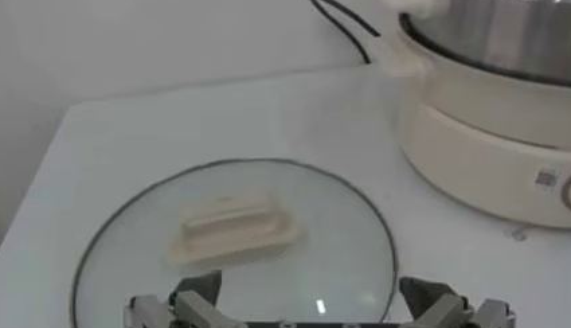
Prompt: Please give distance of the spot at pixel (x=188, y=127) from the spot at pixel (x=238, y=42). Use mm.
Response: 155

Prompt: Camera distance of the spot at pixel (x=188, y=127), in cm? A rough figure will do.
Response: 58

